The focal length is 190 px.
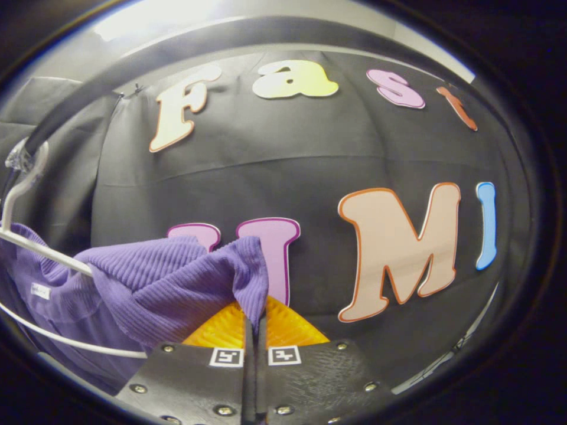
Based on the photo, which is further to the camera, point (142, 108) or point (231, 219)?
point (142, 108)

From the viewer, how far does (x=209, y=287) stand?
0.413ft

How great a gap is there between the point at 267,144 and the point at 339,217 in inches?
9.05

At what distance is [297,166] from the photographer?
37.1 centimetres

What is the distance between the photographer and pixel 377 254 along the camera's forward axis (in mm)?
320

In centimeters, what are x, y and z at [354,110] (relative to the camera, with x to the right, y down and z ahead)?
(19.4, -29.5, 39.9)

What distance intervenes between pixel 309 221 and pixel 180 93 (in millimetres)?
634

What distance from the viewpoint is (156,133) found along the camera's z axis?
17.04 inches

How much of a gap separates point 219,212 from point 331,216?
22.7 centimetres

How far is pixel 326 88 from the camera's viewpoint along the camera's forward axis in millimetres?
424

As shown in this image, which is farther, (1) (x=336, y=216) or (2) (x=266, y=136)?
(2) (x=266, y=136)

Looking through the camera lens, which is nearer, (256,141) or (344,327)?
(344,327)

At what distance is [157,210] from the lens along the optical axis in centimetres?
39.5

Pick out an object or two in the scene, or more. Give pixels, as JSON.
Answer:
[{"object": "white hanger", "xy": [28, 242]}, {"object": "rail", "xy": [182, 50]}, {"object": "sweater", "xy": [158, 286]}]

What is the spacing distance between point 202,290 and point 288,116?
17.47 inches

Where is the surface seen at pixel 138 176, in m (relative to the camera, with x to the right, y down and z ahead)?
(-0.404, -0.121, 0.411)

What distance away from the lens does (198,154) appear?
0.409 meters

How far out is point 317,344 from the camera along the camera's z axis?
0.066 meters
